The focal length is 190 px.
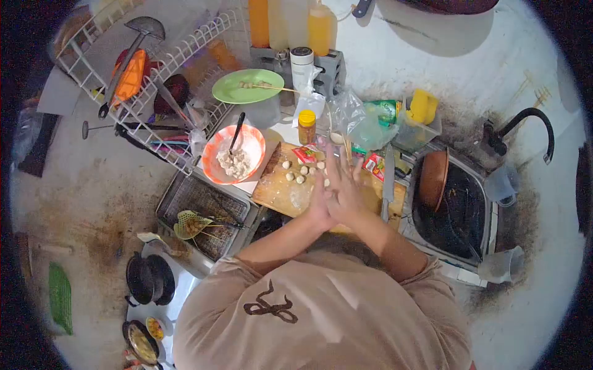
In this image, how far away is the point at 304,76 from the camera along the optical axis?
469mm

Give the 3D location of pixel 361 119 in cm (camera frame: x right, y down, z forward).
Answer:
(16.2, -18.7, 46.0)

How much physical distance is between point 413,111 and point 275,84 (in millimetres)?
417

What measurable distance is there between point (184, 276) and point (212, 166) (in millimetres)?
455

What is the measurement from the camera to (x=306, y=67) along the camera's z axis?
44.7 cm

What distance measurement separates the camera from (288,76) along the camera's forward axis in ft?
1.656

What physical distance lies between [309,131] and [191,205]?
62.4 centimetres

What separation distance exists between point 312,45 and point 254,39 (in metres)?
0.205

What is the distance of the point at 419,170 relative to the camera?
539mm

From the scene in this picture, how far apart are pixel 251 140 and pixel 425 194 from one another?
1.848ft

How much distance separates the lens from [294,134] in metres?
0.593

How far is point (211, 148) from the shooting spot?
19.56 inches

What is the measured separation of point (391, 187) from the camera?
1.605ft

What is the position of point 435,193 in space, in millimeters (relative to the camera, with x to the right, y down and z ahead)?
(422, 13, 486)

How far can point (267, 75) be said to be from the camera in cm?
50.7

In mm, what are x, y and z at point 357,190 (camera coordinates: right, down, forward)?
(107, 2, 350)

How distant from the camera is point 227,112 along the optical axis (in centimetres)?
59.6
